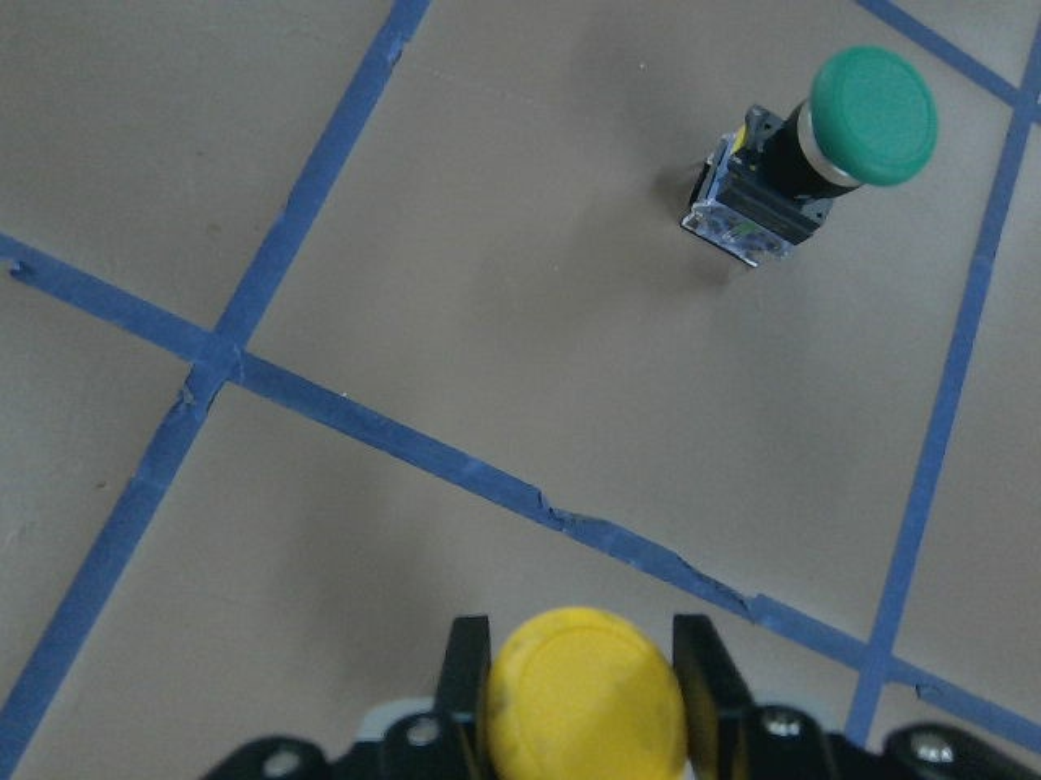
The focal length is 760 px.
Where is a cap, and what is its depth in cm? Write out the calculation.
Pixel: (872, 106)
Opposite edges: (873, 47), (873, 182)
Apparent size = 182 - 47 = 135 px
Real size ~ 3.6 cm
Depth = focal length * real size / apparent size = 760 * 3.6 / 135 = 20.3 cm
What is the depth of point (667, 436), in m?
0.253
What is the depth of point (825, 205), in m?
0.234
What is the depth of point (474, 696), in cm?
12.6
